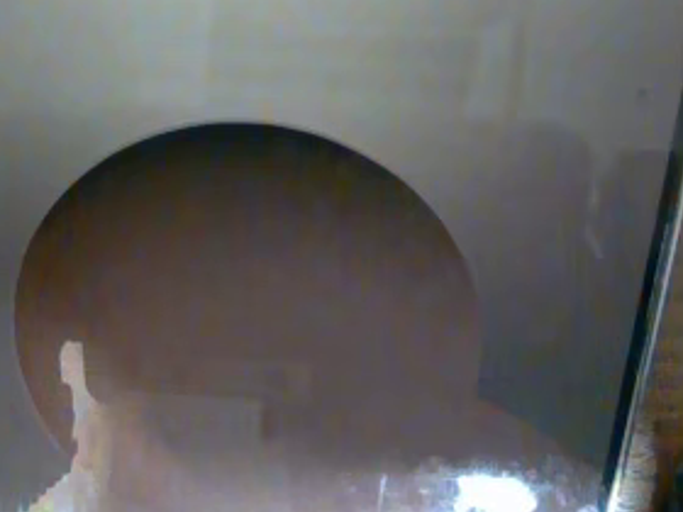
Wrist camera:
### What is the depth value of point (x=15, y=313)?
0.083 metres.

### Checking: how far is point (x=269, y=15) from point (x=362, y=79)?
0.011 metres.

### Tell me how far into the scene point (x=362, y=79) sits, measured from the camera.
0.075 metres.

### From this vantage point, how far off is point (x=269, y=15)?
0.072 metres.

